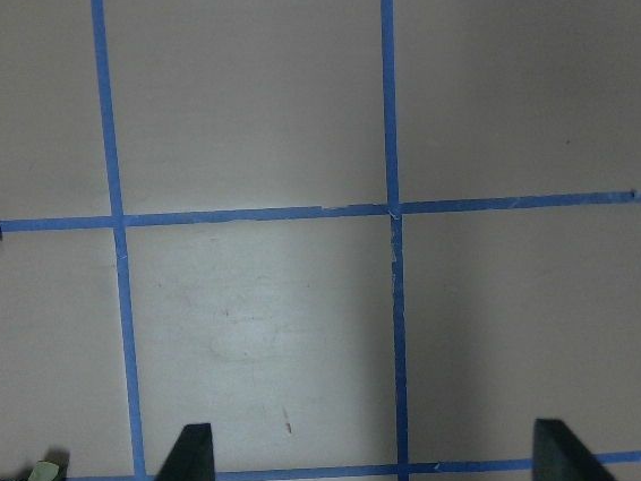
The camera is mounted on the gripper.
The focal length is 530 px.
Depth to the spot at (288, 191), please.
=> 17.9 inches.
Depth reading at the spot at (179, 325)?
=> 18.5 inches.
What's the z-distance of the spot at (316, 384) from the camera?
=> 18.7 inches.
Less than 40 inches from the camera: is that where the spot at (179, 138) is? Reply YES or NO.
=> YES.
